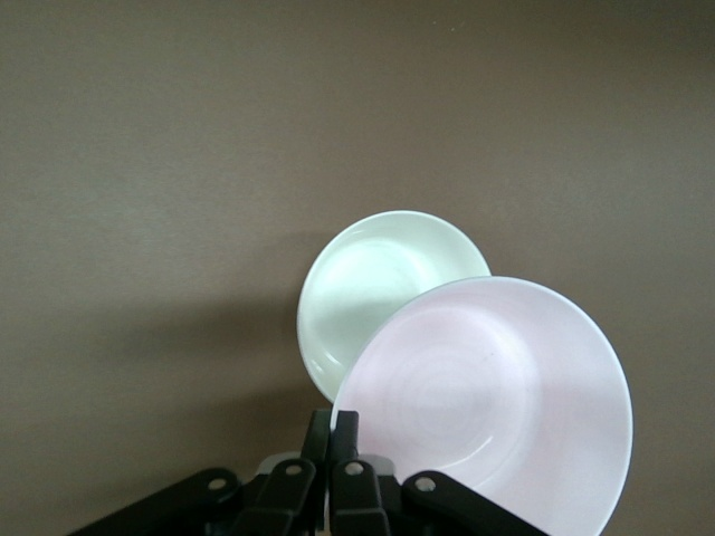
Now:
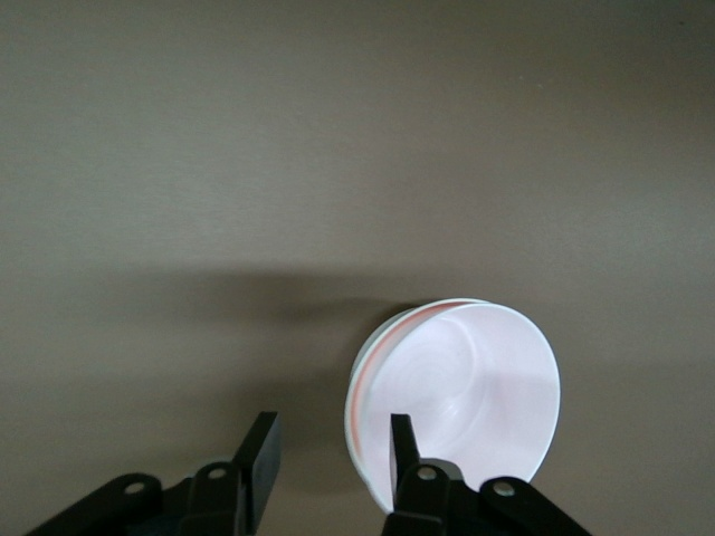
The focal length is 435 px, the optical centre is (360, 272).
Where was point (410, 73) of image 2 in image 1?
[329, 21]
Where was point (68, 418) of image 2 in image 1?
[16, 384]
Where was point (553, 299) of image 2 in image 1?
[492, 229]
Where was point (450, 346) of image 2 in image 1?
[398, 279]
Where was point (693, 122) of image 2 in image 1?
[598, 57]
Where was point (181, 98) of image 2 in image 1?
[103, 54]
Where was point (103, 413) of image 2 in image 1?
[54, 376]
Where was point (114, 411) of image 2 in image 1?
[65, 373]
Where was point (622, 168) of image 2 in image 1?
[540, 102]
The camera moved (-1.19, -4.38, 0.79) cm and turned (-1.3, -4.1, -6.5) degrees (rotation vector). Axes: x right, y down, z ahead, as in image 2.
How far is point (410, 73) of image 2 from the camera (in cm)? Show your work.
Same point in image 1: (329, 21)
Lens distortion: small
Without the rotation = (329, 21) rotated by (1.3, 4.1, 6.5) degrees = (389, 8)
Shift in y = 8 - 73 = -65 px
Pixels from centre = 8 - 272 = -264 px
Depth = (focal length * move down - pixels from centre * move ahead) / shift = (435 * (-4.38) - (-264) * 0.79) / (-65) = (-1905.3 - (-208.56)) / (-65) = -1696.74 / (-65) = 26.1 cm
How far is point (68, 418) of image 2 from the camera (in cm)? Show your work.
Same point in image 1: (16, 384)
Lens distortion: small
Without the rotation = (16, 384) rotated by (1.3, 4.1, 6.5) degrees = (56, 332)
Shift in y = 332 - 418 = -86 px
Pixels from centre = 332 - 272 = 60 px
Depth = (focal length * move down - pixels from centre * move ahead) / shift = (435 * (-4.38) - 60 * 0.79) / (-86) = (-1905.3 - 47.4) / (-86) = -1952.7 / (-86) = 22.7 cm
